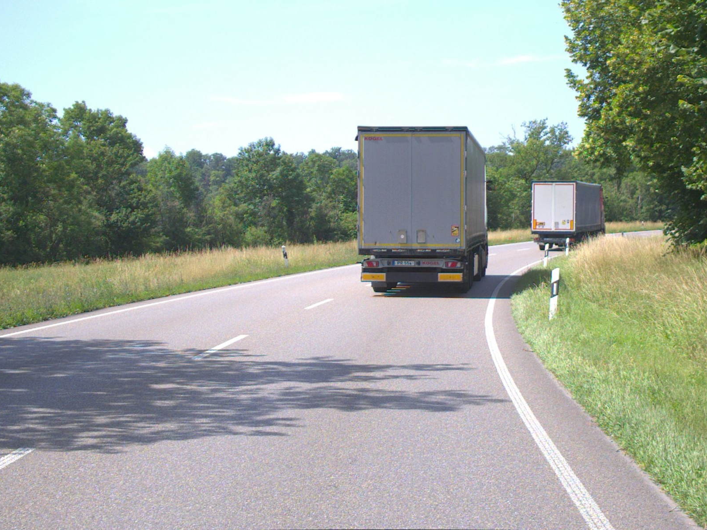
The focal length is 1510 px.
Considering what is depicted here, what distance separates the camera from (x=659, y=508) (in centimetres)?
855

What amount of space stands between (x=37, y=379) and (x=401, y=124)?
1955 cm

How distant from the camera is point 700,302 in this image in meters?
22.1

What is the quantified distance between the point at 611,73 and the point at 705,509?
2482cm

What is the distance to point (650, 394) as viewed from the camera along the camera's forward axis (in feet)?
43.4

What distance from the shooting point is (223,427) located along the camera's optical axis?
471 inches

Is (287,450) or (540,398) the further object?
(540,398)

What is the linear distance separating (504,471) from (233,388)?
18.0ft

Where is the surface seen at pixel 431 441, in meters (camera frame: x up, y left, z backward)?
(-1.31, -0.58, -11.29)

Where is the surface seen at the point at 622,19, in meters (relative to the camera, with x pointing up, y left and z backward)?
(5.23, -5.76, -32.31)

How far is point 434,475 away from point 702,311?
38.8 ft

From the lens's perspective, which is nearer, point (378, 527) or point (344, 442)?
point (378, 527)

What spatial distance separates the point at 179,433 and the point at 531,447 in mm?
2678

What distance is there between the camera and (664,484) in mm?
9302

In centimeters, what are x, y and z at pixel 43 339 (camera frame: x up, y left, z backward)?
(-106, 444, -2172)

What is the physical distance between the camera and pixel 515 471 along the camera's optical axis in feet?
32.0

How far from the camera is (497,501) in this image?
8796 mm

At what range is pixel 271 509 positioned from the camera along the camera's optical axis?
854 centimetres

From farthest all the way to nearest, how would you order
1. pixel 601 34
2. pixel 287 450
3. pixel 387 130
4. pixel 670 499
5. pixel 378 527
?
pixel 387 130
pixel 601 34
pixel 287 450
pixel 670 499
pixel 378 527

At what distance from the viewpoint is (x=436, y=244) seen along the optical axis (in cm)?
3434

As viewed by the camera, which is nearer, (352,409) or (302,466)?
(302,466)

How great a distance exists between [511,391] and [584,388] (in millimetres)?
730

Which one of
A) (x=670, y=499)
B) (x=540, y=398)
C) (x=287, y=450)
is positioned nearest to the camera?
(x=670, y=499)
